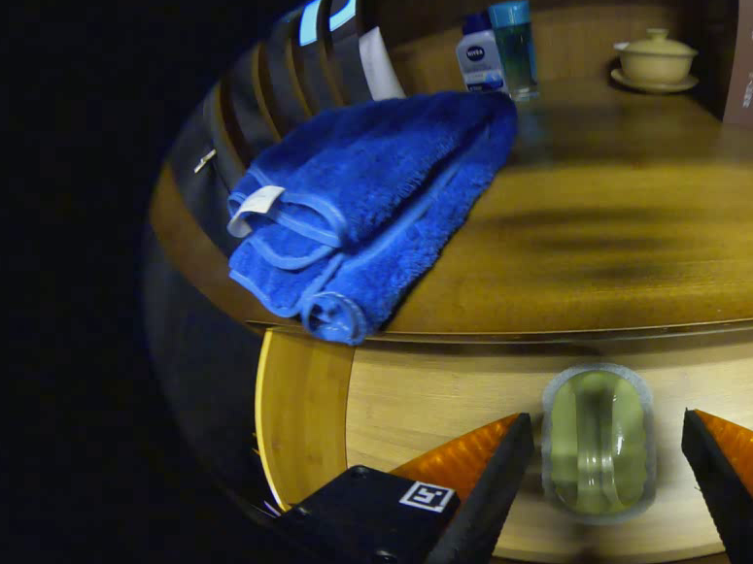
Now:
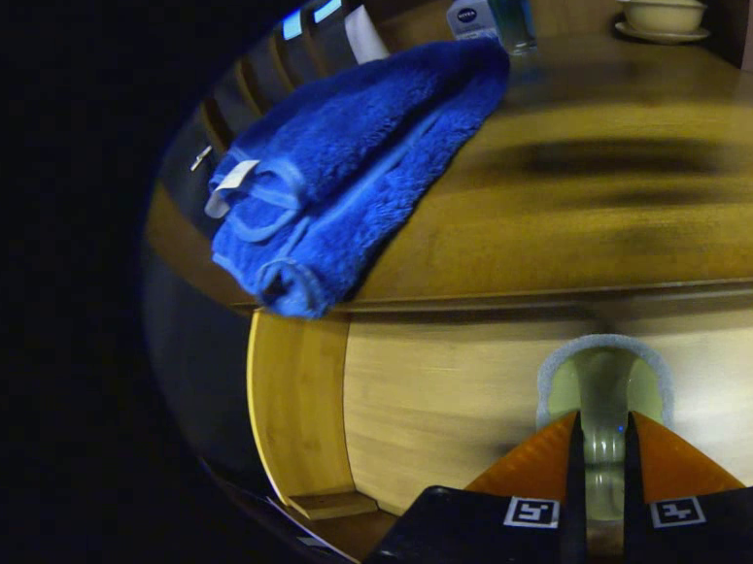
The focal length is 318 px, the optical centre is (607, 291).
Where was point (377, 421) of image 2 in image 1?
[379, 440]
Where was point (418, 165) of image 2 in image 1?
[442, 217]
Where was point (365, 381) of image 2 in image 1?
[370, 403]
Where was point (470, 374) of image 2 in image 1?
[473, 401]
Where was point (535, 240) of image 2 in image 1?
[545, 289]
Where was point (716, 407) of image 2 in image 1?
hidden
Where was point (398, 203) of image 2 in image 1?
[427, 251]
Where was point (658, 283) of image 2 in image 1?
[642, 326]
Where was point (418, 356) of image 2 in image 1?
[422, 383]
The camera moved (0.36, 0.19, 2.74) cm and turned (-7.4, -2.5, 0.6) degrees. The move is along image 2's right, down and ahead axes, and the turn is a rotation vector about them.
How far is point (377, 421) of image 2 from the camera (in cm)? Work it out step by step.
In image 1: (379, 440)
Lens distortion: too large to triangulate
Estimated depth ≈ 18.5 cm
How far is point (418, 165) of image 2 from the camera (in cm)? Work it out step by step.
In image 1: (442, 217)
Lens distortion: too large to triangulate
Estimated depth ≈ 10.7 cm
